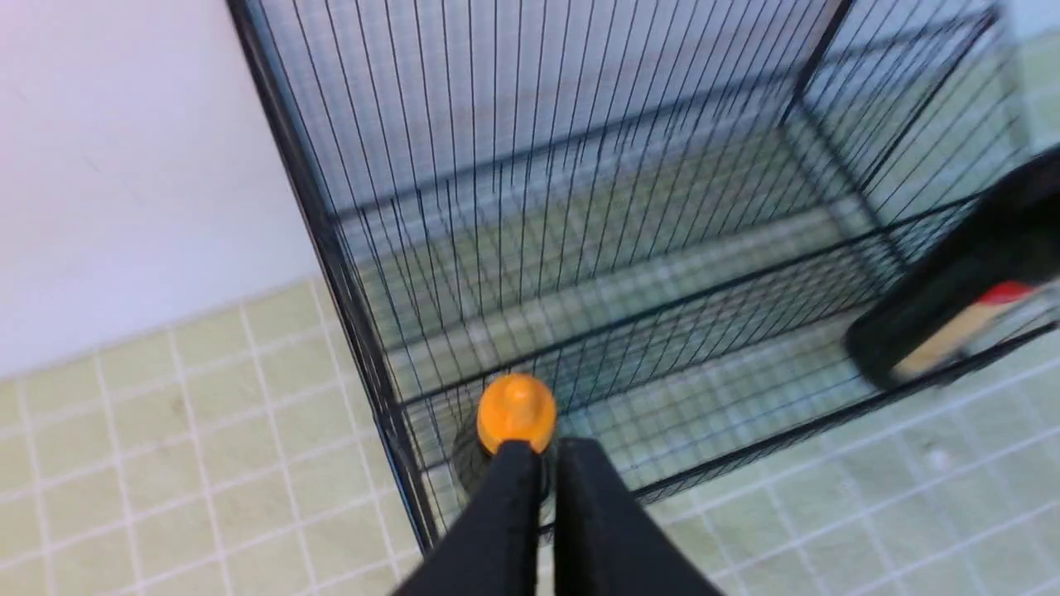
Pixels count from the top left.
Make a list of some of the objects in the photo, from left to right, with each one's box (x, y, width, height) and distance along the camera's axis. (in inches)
1. black wire rack: [229, 0, 823, 550], 21.7 in
2. black bottle: [845, 146, 215, 243], 12.7 in

